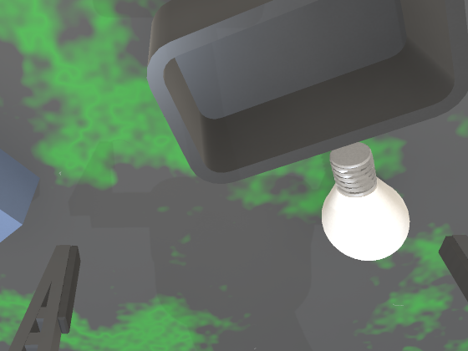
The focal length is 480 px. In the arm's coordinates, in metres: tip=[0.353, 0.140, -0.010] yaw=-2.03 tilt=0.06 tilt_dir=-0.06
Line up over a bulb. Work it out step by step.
Bulb: at (363, 207)
Going straight down, the gripper lands at: (228, 92)
Gap right in the image ≈ 0.055 m
Gap up in the image ≈ -0.041 m
Image right, in the arm's axes = (cos(yaw), sin(yaw)) = (cos(-2.03), sin(-2.03)) = (-0.443, -0.896)
Image up, in the arm's axes = (-sin(yaw), cos(yaw)) = (0.896, -0.443)
Move = gap right × image right + gap up × image up = 0.055 × (-0.443, -0.896) + (-0.041) × (0.896, -0.443) = (-0.061, -0.031) m
New position = tip + move = (0.353, 0.140) + (-0.061, -0.031) = (0.292, 0.109) m
Length of the move = √((-0.061)² + (-0.031)²) = 0.068 m
Lined up already (within 0.02 m)? 0.068 ≥ 0.02, so no
